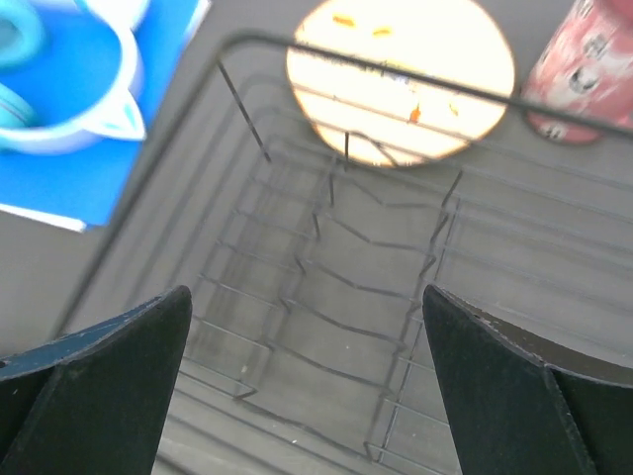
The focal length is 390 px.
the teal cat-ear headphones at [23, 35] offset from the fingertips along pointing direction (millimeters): 316
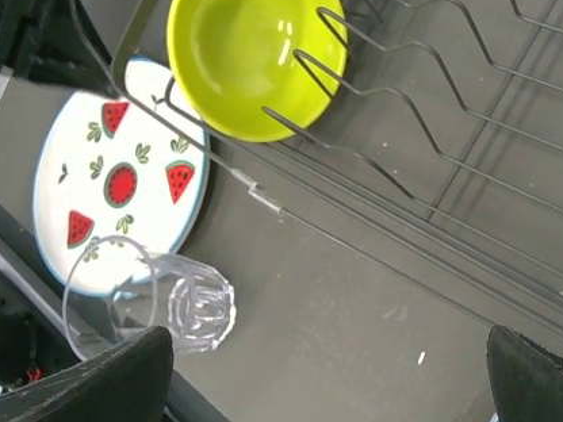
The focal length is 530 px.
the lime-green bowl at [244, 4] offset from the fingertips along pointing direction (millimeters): 245
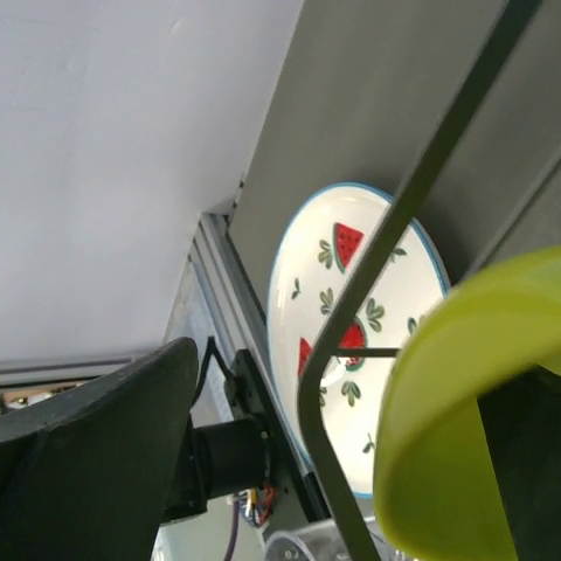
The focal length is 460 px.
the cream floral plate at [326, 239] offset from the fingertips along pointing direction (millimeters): 163
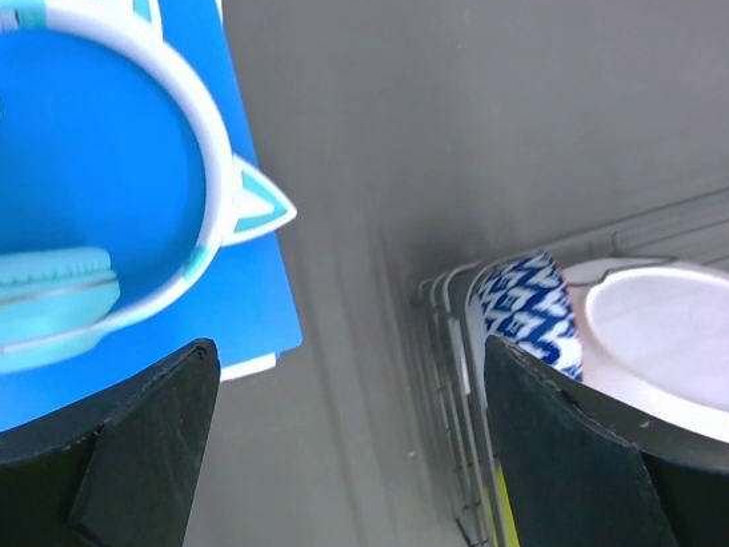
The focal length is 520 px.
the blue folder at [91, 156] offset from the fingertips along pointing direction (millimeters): 167
